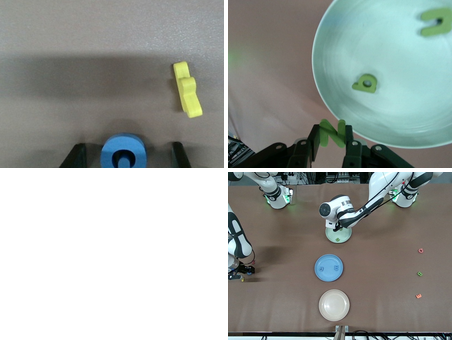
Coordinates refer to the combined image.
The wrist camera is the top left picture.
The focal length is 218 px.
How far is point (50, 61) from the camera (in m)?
0.15
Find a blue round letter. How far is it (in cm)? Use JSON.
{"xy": [124, 156], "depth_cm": 14.5}
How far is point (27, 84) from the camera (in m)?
0.15
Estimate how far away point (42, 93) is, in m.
0.15
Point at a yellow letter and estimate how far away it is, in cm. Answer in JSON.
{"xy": [187, 88], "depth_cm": 13.1}
